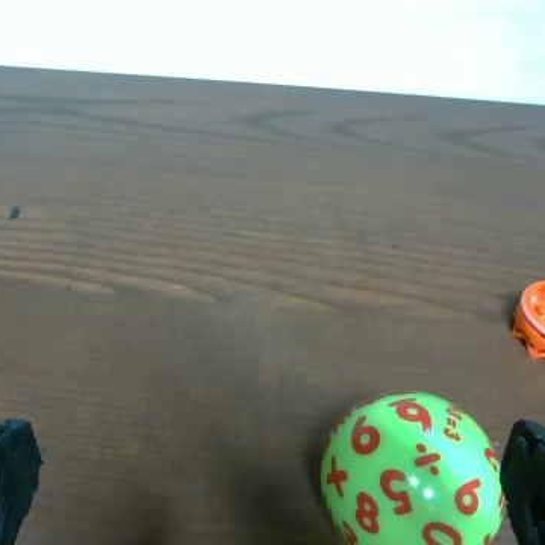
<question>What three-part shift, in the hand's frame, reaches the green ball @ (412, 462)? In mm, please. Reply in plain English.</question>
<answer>It needs 49 mm to the right, 52 mm down and 44 mm forward.</answer>
